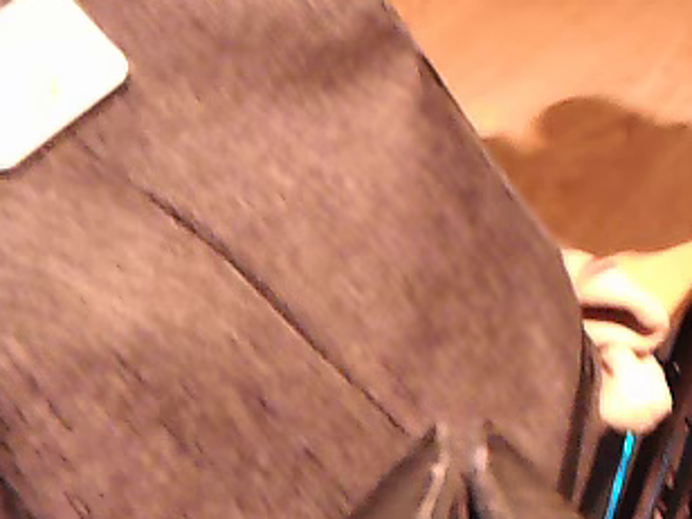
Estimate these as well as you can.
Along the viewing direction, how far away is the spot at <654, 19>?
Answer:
705 mm.
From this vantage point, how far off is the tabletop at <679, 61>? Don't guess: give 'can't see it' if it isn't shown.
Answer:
655 mm.
